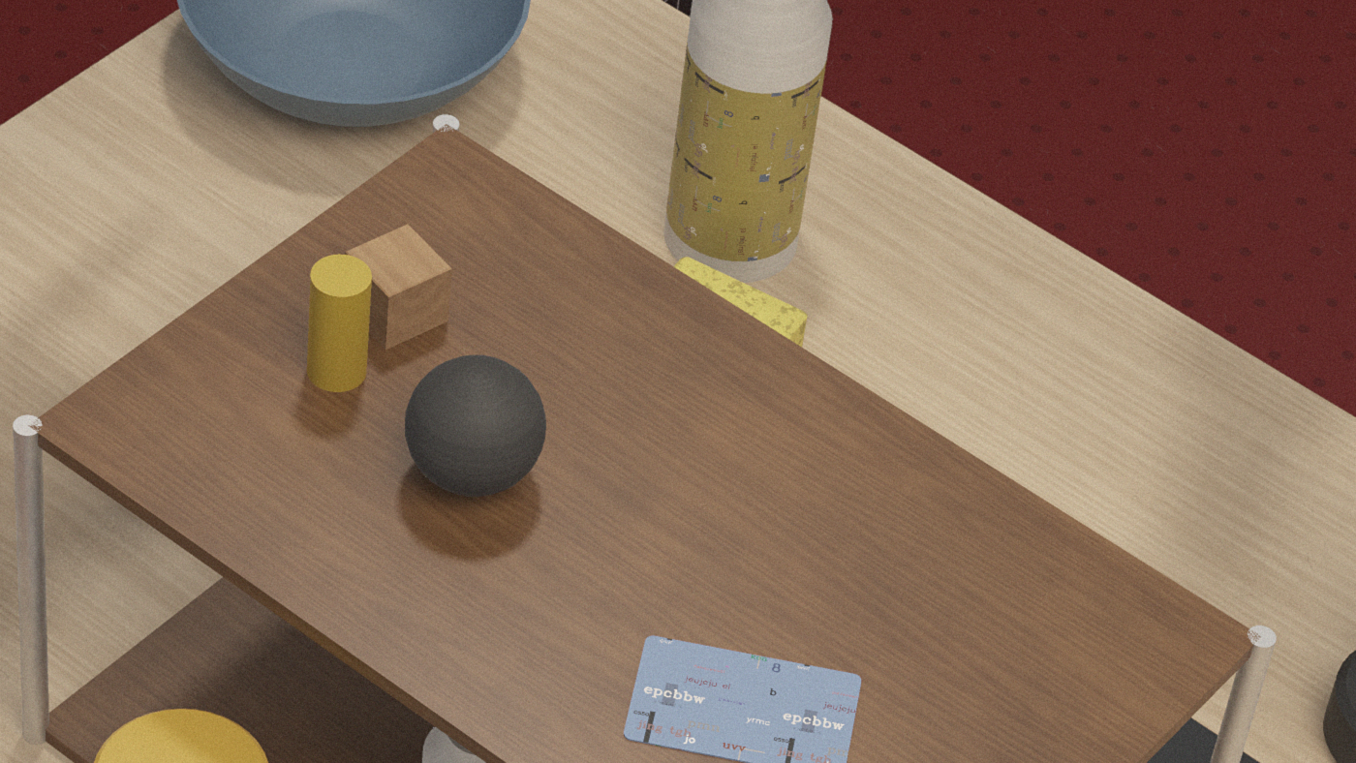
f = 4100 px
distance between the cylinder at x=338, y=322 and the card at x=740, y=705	23 cm
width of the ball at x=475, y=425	6 cm
